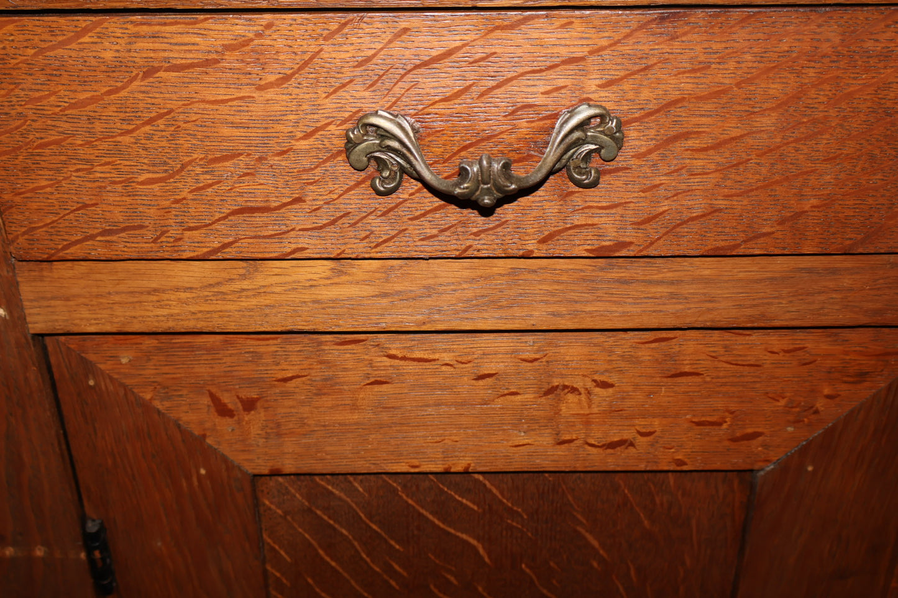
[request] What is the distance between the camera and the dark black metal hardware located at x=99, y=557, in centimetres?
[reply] In this image, the depth of the dark black metal hardware located at x=99, y=557 is roughly 37.1 centimetres.
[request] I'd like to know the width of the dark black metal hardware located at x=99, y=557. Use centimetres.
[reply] The dark black metal hardware located at x=99, y=557 is roughly 1.3 centimetres across.
